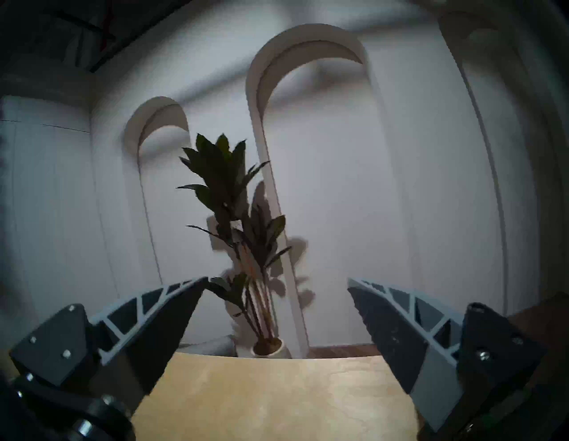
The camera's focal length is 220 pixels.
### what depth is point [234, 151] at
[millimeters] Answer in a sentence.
In this image, the depth of point [234, 151] is roughly 1128 mm.

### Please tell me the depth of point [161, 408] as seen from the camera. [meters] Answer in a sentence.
Point [161, 408] sits 0.280 m from the camera.

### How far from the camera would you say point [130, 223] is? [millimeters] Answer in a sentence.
Measured from the camera, point [130, 223] is 1771 mm away.

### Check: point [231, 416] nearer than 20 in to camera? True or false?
True

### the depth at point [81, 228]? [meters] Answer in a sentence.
The range from the camera to point [81, 228] is 1.683 m.

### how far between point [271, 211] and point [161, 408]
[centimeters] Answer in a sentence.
The direct distance between point [271, 211] and point [161, 408] works out to 118.6 cm.

